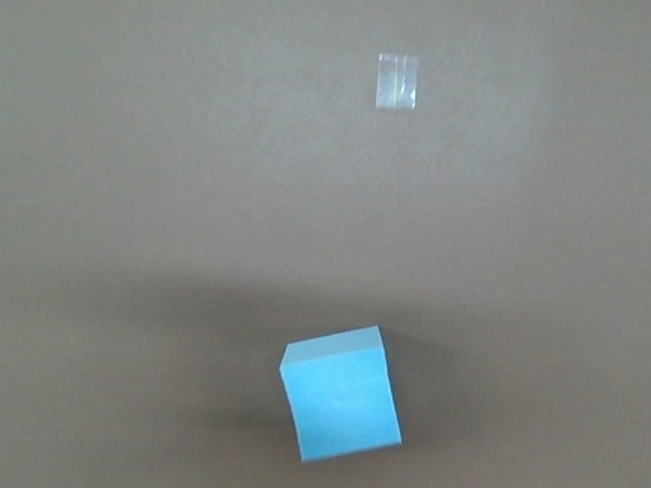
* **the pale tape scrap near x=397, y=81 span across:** 2.5 centimeters
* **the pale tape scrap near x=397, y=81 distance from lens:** 35.8 centimeters
